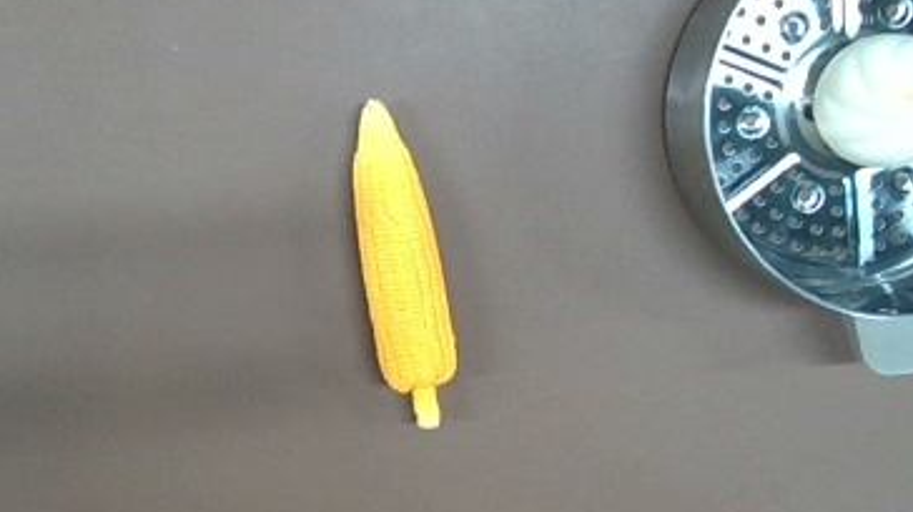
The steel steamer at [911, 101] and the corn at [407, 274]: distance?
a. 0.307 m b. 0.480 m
a

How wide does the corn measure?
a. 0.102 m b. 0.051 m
b

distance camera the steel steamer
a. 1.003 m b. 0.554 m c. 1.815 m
b

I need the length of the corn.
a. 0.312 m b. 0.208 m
b

